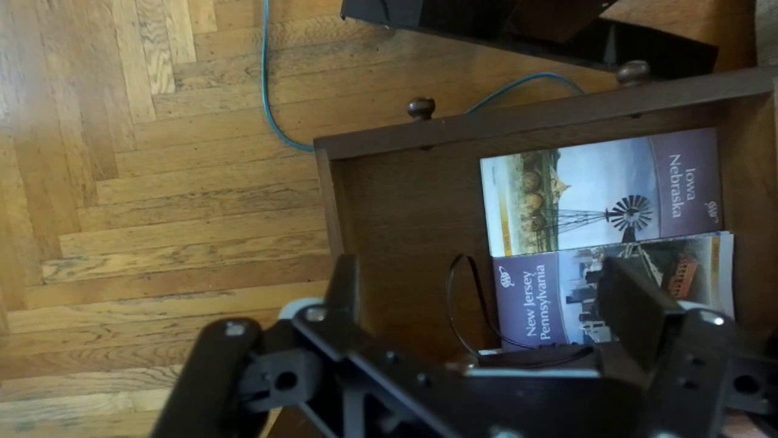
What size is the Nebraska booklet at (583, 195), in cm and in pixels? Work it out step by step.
Physical span: about 21.4 cm
Opposite edges: (485, 208), (719, 178)
Span in pixels = sqrt((719 - 485)^2 + (208 - 178)^2) = 236 px
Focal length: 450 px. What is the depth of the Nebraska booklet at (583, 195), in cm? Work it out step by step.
Distance = focal length * physical span / span in pixels = 450 * 21.4 / 236 = 40.8 cm
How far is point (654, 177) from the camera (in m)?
0.411
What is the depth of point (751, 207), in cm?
38.2
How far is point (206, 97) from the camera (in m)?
0.905
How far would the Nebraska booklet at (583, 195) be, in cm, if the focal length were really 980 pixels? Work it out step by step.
Distance = focal length * physical span / span in pixels = 980 * 21.4 / 236 = 88.9 cm
